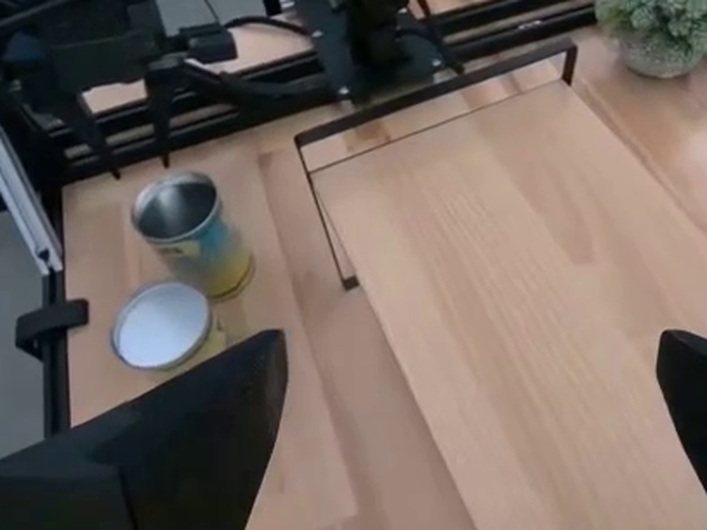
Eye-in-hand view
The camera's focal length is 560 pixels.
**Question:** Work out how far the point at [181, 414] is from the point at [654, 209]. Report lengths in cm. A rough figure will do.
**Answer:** 33 centimetres

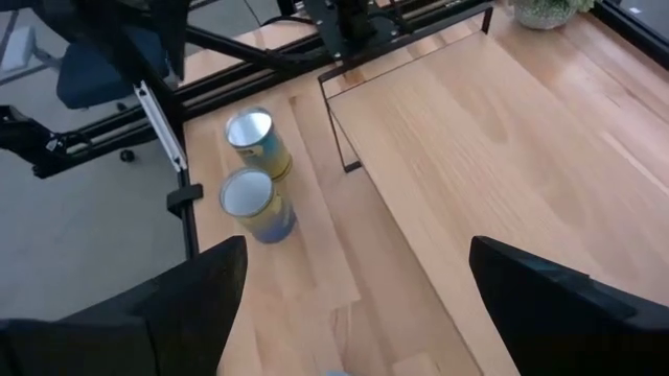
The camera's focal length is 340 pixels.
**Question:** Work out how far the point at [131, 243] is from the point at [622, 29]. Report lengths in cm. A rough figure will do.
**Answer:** 179 centimetres

